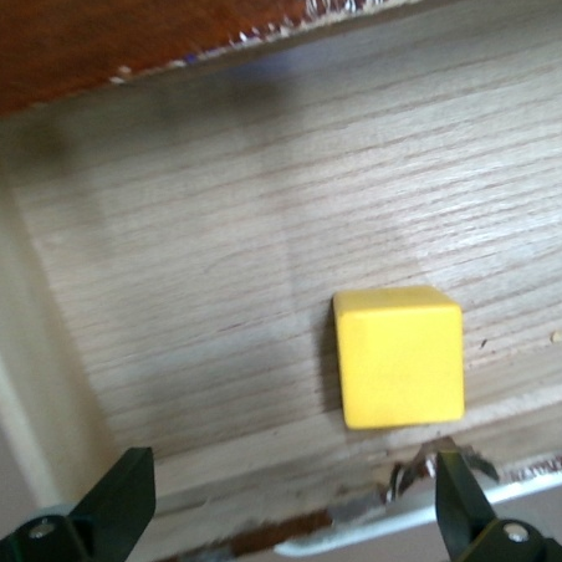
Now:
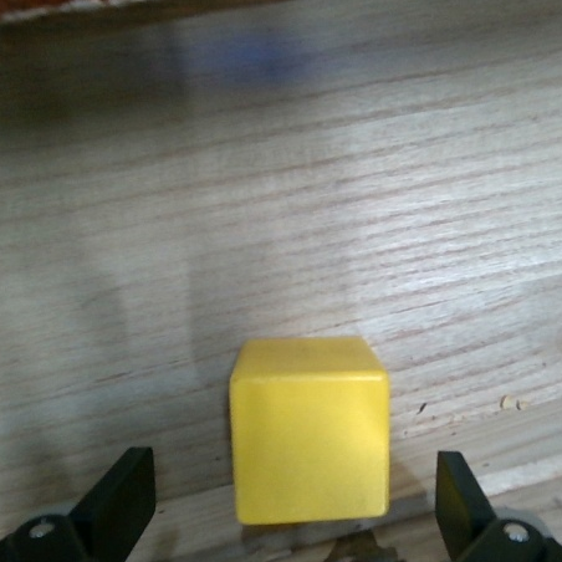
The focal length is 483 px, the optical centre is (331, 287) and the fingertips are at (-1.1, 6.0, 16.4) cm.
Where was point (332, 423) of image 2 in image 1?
[418, 347]
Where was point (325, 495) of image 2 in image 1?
[414, 404]
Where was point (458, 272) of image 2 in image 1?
[509, 227]
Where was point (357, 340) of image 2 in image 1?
[428, 287]
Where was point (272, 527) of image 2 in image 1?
[372, 432]
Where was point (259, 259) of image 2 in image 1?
[343, 225]
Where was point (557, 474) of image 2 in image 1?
out of view
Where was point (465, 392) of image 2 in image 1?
[520, 329]
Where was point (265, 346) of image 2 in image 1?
[354, 294]
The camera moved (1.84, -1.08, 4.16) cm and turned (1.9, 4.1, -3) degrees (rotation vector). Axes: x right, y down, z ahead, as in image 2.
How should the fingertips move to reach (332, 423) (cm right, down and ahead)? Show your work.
Match in image 1: (418, 347)
Lens distortion: small
Without the rotation = (418, 347) rotated by (-1.9, -4.1, 3) degrees = (379, 366)
Parallax in y = 366 − 423 = -57 px
Pixels from centre = 366 − 287 = 79 px
Depth = (focal length × move down − pixels from centre × move ahead) / parallax = (483 × (-1.08) − 79 × 4.16) / (-57) = (-521.64 − 328.64) / (-57) = -850.28 / (-57) = 14.9 cm
Right of the camera = (x − centre x) × depth / focal length = (332 − 331) × 14.9 / 483 = 0.0 cm
Down from the camera = (y − centre y) × depth / focal length = (423 − 287) × 14.9 / 483 = 4.2 cm
From the fingertips = (right, down, depth) − fingertips = (0.0, 4.2, 14.9) − (-1.1, 6.0, 16.4) = (1.1, -1.8, -1.5) cm
If I closed now, would that point be between the fingertips? no
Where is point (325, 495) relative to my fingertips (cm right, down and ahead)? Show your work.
Match in image 1: (414, 404)
Lens distortion: small
Without the rotation = (414, 404) rotated by (-1.9, -4.1, 3) degrees = (373, 423)
Parallax in y = 423 − 495 = -72 px
Pixels from centre = 423 − 287 = 136 px
Depth = (focal length × move down − pixels from centre × move ahead) / parallax = (483 × (-1.08) − 136 × 4.16) / (-72) = (-521.64 − 565.76) / (-72) = -1087.4 / (-72) = 15.1 cm
Right of the camera = (x − centre x) × depth / focal length = (325 − 331) × 15.1 / 483 = -0.2 cm
Down from the camera = (y − centre y) × depth / focal length = (495 − 287) × 15.1 / 483 = 6.5 cm
From the fingertips = (right, down, depth) − fingertips = (-0.2, 6.5, 15.1) − (-1.1, 6.0, 16.4) = (0.9, 0.5, -1.3) cm
If I closed now, would that point be between the fingertips? yes
